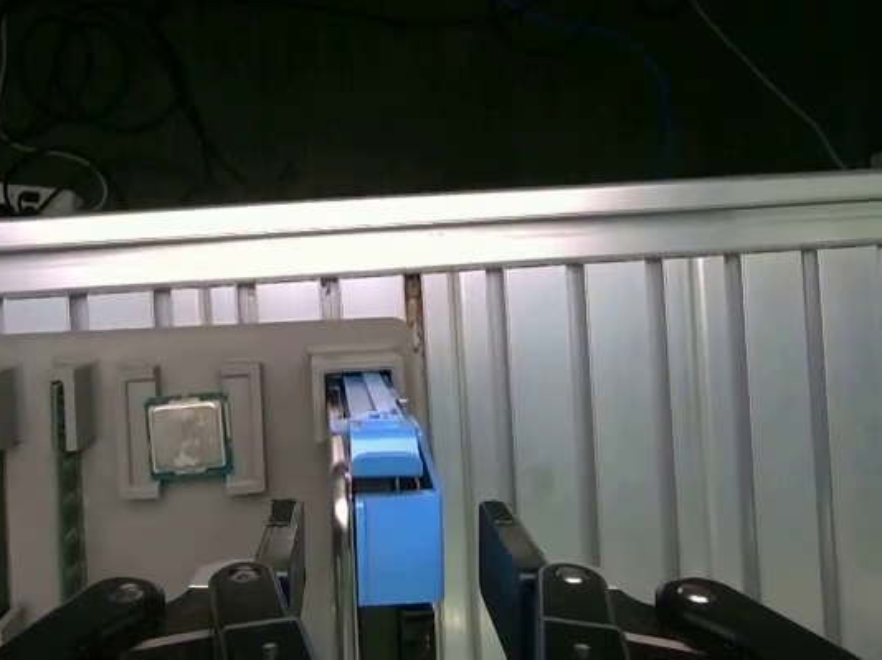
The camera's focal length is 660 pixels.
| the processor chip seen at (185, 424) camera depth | 28.9 cm |
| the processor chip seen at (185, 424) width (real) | 3.5 cm |
